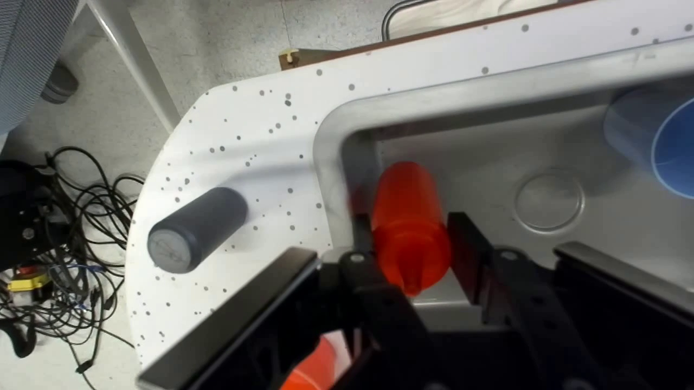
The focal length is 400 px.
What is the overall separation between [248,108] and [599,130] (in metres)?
0.204

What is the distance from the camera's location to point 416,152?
10.34 inches

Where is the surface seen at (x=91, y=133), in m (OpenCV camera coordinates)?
(-0.582, -0.141, 0.908)

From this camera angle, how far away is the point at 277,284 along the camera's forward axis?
0.110 metres

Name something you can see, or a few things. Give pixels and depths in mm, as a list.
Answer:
- red bottle (410, 189): 184 mm

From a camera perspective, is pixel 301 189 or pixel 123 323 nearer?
pixel 301 189

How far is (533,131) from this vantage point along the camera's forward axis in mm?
243

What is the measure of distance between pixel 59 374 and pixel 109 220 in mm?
616

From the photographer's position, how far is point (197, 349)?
0.287 ft

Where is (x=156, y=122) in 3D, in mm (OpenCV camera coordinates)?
(-411, -157, 860)

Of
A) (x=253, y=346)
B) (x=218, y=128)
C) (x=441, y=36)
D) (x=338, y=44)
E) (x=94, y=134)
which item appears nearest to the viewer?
(x=253, y=346)

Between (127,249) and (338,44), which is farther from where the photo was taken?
(338,44)

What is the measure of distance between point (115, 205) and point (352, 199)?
920 mm

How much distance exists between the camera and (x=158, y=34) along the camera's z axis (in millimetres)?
797

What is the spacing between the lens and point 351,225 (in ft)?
0.711

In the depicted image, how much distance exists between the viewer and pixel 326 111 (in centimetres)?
20.1

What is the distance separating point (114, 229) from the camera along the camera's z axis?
0.977m

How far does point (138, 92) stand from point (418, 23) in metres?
0.748
